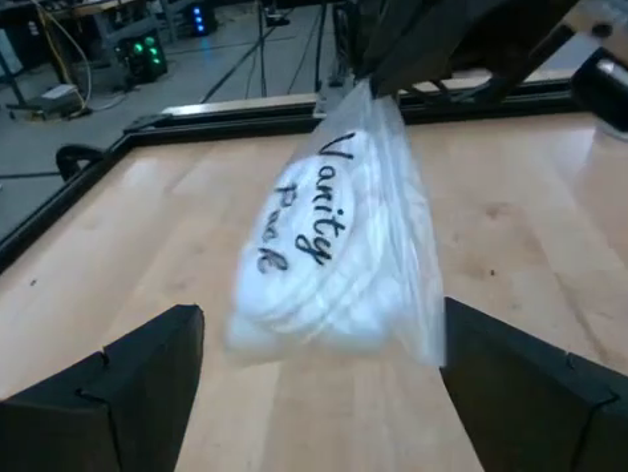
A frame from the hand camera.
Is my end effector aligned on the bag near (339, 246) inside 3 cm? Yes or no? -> yes
